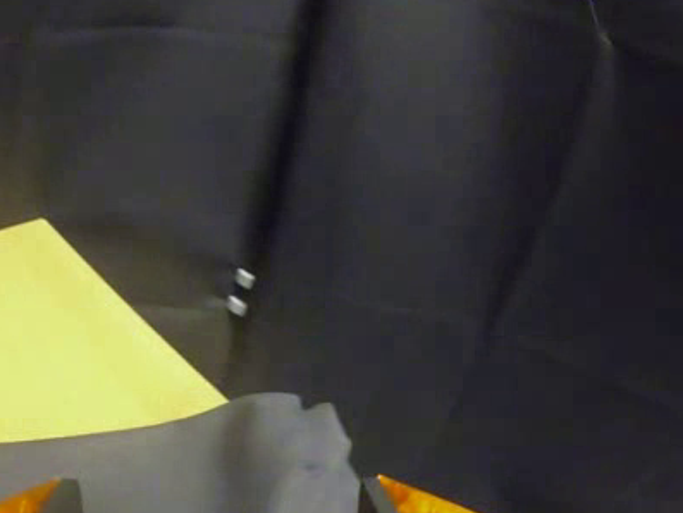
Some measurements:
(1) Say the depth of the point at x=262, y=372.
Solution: I'd estimate 771 millimetres.
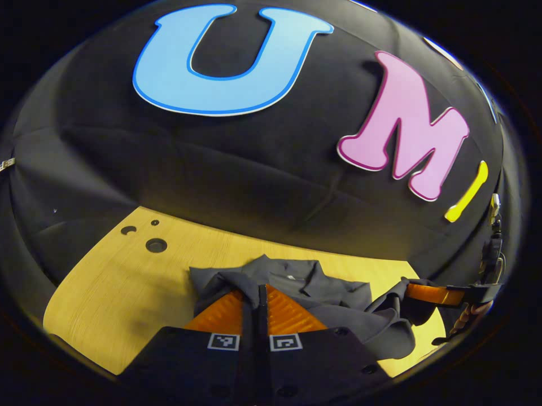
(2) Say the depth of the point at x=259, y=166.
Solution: I'd estimate 327 millimetres.
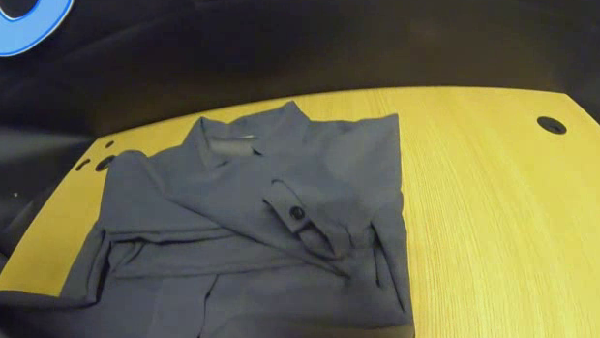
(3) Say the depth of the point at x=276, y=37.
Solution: I'd estimate 485 millimetres.
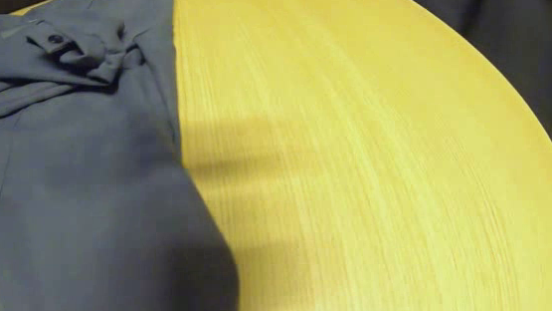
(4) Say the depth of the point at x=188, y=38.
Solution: I'd estimate 333 millimetres.
